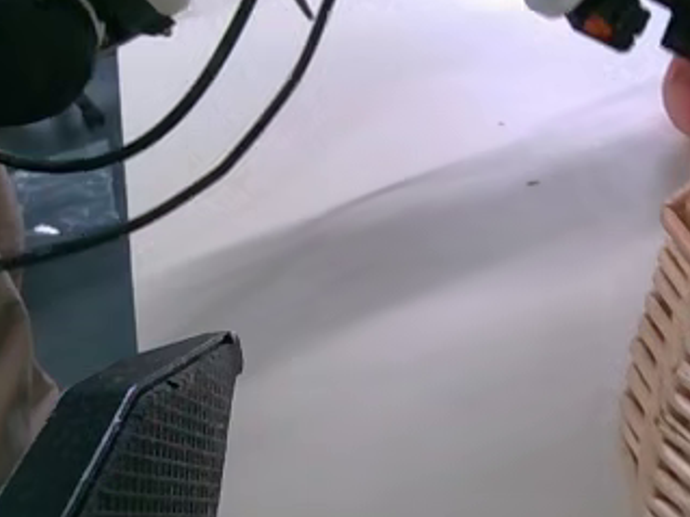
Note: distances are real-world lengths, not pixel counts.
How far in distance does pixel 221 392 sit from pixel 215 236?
1.024 feet

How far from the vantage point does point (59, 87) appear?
30.4cm

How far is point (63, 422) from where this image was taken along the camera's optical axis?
2.91 inches

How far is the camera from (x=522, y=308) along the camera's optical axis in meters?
0.330

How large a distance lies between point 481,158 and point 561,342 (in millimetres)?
139

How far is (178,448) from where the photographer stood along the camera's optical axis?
0.081 metres

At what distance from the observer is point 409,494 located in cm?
26.9

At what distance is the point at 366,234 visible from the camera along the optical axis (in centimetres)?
38.8

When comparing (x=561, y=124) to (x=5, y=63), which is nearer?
(x=5, y=63)

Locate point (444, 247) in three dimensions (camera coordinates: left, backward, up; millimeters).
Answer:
(-44, -371, 5)

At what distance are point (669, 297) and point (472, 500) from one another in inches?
3.72

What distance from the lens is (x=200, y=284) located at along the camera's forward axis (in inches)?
14.86

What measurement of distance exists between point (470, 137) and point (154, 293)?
6.96 inches

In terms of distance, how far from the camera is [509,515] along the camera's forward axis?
0.838 ft

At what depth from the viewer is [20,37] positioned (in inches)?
11.36

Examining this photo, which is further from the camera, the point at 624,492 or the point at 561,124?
the point at 561,124

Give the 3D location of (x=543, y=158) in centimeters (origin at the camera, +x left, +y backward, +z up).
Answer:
(-9.8, -41.5, 4.9)

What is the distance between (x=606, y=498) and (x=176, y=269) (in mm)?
217

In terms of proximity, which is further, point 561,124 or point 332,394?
point 561,124

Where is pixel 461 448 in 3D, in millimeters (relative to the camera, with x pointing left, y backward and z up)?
(-39, -280, -64)

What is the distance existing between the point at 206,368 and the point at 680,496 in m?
0.161
